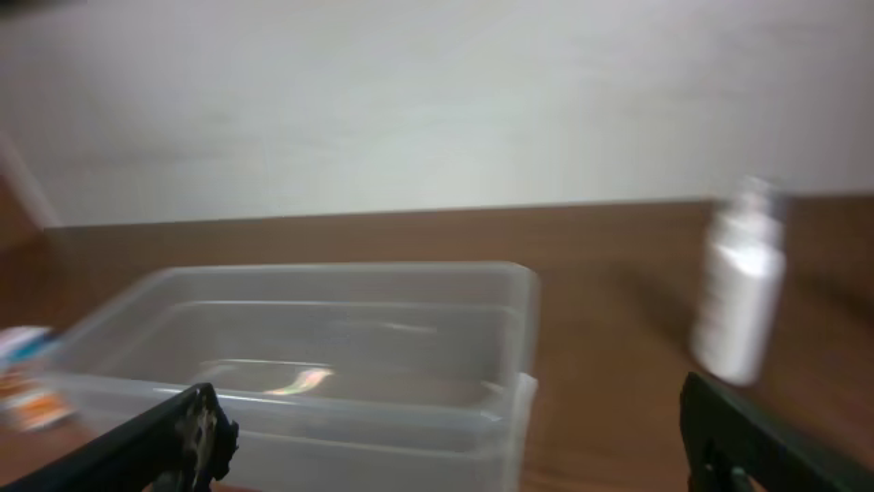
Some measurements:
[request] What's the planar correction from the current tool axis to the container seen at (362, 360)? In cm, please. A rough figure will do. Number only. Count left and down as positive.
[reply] (6, 17)
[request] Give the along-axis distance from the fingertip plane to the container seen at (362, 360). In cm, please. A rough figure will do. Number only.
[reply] 22
